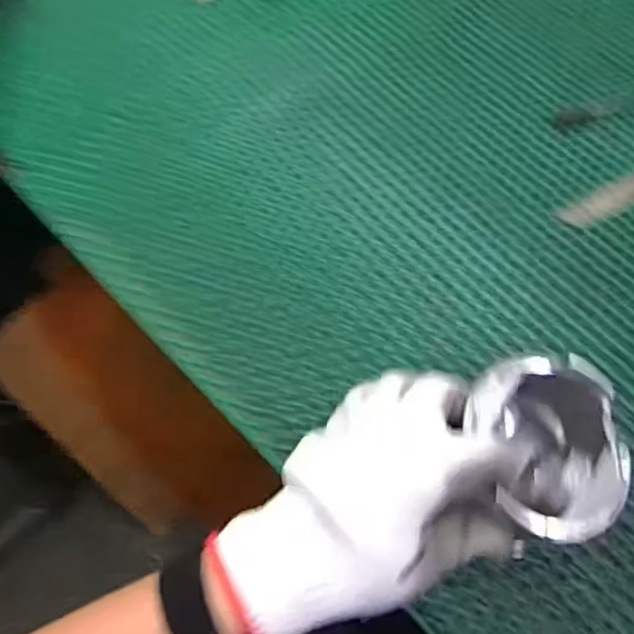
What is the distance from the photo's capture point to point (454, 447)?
0.287 meters

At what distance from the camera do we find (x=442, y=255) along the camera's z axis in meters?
0.475

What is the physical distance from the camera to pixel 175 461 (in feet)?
2.764

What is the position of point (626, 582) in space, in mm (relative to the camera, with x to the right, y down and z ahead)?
(183, 157, 353)

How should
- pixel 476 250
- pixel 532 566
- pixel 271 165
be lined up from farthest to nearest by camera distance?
pixel 271 165 > pixel 476 250 > pixel 532 566

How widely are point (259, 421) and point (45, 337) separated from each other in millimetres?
431

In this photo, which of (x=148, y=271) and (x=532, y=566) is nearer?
(x=532, y=566)

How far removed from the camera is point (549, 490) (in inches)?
12.53

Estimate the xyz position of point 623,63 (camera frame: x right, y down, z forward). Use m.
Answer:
(0.278, -0.230, 0.575)

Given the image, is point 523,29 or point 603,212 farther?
point 523,29

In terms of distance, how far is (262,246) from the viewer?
48.7cm

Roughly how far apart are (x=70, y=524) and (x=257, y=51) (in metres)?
0.727

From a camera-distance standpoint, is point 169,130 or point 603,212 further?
point 169,130

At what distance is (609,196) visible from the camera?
1.639 feet

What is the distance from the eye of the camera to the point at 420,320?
448 mm

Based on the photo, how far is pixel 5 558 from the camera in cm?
97.1

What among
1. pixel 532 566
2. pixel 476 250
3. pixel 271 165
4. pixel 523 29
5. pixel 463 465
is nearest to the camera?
pixel 463 465

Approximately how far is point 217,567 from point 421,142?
15.20 inches

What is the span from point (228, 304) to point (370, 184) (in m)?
0.151

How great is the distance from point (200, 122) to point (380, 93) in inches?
6.12

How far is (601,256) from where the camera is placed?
0.470 meters

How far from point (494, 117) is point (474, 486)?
1.220 ft

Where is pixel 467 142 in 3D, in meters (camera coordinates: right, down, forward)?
(0.126, -0.145, 0.536)
